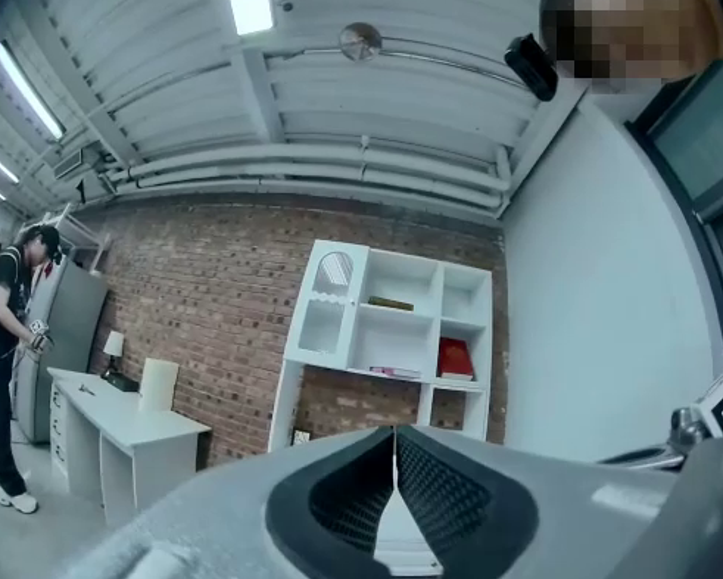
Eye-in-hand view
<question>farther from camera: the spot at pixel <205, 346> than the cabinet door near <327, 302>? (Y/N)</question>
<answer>Y</answer>
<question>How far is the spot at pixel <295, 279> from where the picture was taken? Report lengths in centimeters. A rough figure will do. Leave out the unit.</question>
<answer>151</answer>
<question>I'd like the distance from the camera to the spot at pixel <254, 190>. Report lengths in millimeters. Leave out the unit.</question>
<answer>1864</answer>
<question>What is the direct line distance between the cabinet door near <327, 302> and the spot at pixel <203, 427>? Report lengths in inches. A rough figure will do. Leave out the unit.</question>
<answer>45</answer>
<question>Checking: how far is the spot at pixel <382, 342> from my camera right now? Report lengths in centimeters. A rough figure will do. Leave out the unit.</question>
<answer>125</answer>
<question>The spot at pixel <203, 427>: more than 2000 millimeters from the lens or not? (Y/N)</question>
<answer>N</answer>
